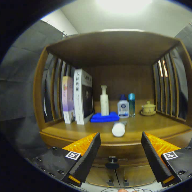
Find which of the surface at 181,143 and the blue cloth @ 104,117 lies farther from the camera.
The blue cloth @ 104,117.

What's the camera depth reading for the surface at 109,117?
350 mm.

I'd like to know the distance between the blue cloth @ 104,117 and the surface at 104,157.
202 mm.

What's the z-distance of the surface at 126,151 from the camera?
150 mm.

How far does the surface at 59,114 lie from the point of view of this shot?
400 mm.

Any idea how far the surface at 109,117 is from the surface at 143,95?
260 mm.

Please compute the straight-line distance between the surface at 126,151 and the surface at 181,143.
156 mm.

Please determine whether the surface at 104,157 is closer to the camera than the surface at 143,95.
Yep.

